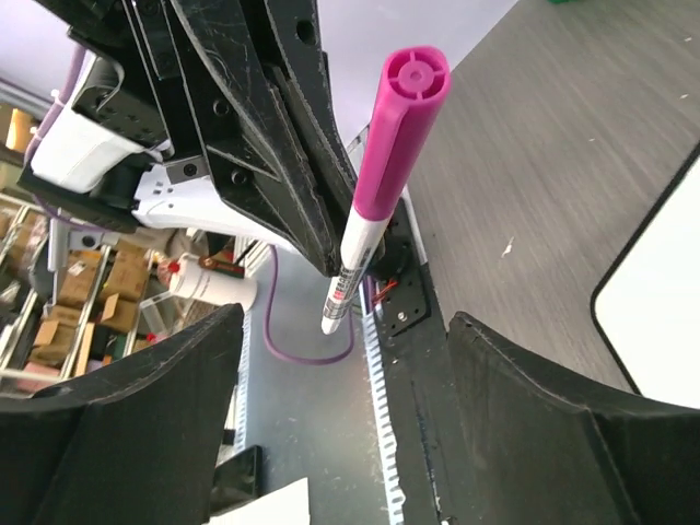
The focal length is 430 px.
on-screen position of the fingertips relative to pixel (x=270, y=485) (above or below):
above
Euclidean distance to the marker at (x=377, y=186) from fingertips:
6.5 cm
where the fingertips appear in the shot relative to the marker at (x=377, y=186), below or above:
below
